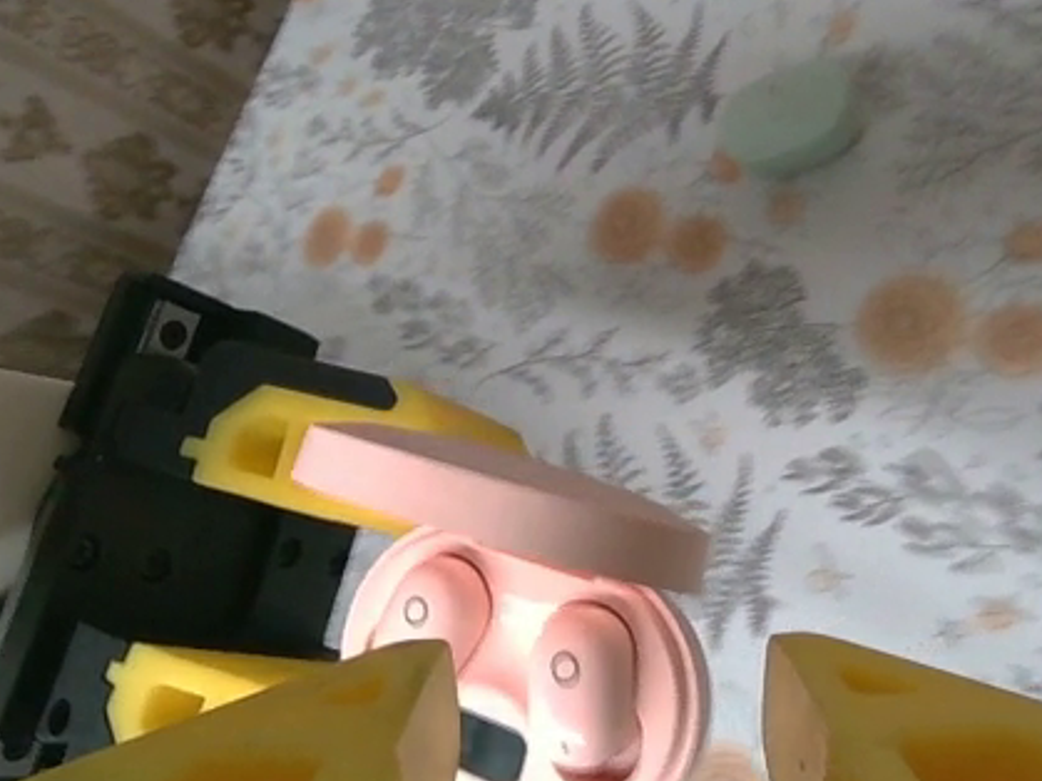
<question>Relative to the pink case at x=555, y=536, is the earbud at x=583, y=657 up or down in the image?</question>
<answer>Down.</answer>
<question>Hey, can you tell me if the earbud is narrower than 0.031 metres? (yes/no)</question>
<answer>Yes.</answer>
